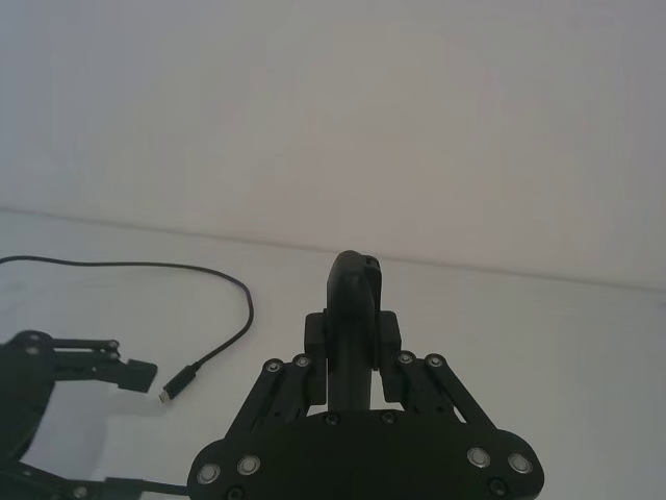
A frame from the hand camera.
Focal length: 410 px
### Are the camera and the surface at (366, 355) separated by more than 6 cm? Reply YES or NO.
YES

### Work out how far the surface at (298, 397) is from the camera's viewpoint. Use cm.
13.6

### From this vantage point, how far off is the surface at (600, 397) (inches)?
13.4

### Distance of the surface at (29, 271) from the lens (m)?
0.476

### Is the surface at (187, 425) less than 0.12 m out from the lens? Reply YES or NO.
NO

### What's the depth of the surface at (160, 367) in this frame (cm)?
35.1

